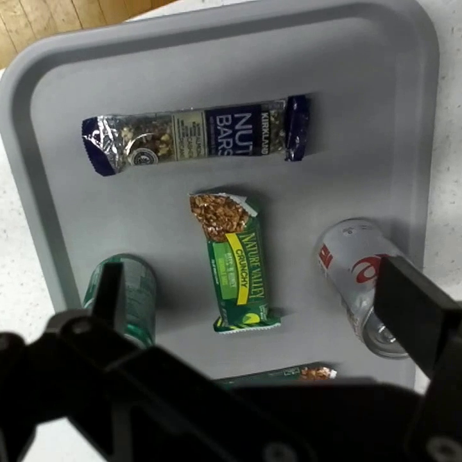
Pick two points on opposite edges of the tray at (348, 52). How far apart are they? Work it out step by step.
Actual size ≈ 30.9 cm
Edges: (14, 177), (427, 193)
Apparent size = √((427 - 14)² + (193 - 177)²) = 413 px
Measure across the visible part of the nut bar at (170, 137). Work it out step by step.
Actual size ≈ 16.1 cm
Edges: (84, 145), (306, 127)
Apparent size = √((306 - 84)² + (145 - 127)²) = 223 px
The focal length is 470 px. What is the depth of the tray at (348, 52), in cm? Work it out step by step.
Depth = focal length · actual size / apparent size = 470 · 30.9 / 413 = 35.2 cm
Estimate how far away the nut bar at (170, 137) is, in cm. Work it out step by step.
Depth = focal length · actual size / apparent size = 470 · 16.1 / 223 = 33.9 cm
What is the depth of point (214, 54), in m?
0.33
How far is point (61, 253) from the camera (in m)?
0.39
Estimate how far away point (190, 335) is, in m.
0.43
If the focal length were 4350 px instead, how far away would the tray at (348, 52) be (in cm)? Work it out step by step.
Depth = focal length · actual size / apparent size = 4350 · 30.9 / 413 = 325.5 cm
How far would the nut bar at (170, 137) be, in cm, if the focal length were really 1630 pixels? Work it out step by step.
Depth = focal length · actual size / apparent size = 1630 · 16.1 / 223 = 117.7 cm
